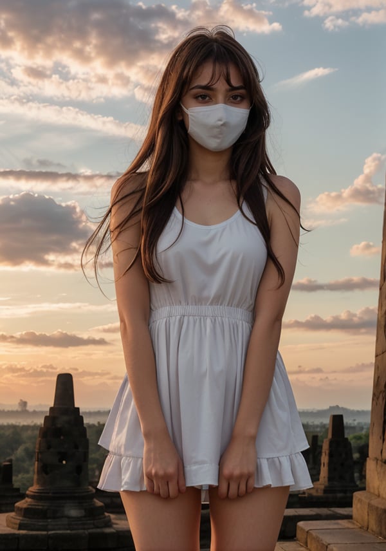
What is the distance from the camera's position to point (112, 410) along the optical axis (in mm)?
2953

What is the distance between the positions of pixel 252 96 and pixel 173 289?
726 millimetres

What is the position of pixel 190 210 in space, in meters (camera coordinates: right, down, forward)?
(-0.01, -0.22, 2.91)

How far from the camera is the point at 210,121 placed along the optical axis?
2852 mm

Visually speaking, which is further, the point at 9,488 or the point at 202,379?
the point at 9,488

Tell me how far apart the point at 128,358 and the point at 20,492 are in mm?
21839

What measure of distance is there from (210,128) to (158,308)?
2.07 feet

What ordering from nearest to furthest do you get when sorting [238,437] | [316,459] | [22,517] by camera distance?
[238,437] → [22,517] → [316,459]

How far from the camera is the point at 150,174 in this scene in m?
2.95

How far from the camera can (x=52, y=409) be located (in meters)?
17.6

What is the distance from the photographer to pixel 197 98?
9.58 ft

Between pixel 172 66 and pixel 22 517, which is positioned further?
pixel 22 517

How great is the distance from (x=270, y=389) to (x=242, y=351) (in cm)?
16

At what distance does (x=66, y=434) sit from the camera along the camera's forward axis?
17453 mm

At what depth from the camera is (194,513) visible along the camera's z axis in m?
2.79

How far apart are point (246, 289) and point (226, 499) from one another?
2.26 ft

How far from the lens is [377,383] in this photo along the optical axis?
266 inches

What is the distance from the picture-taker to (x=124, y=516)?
784 inches

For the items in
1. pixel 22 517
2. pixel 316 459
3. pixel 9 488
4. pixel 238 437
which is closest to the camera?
pixel 238 437

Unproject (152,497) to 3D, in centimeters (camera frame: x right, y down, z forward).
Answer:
(-13, 71, 273)

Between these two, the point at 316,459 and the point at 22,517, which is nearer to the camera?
the point at 22,517

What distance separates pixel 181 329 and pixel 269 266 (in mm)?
366

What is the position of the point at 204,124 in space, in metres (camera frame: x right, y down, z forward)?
(0.04, -0.51, 2.87)
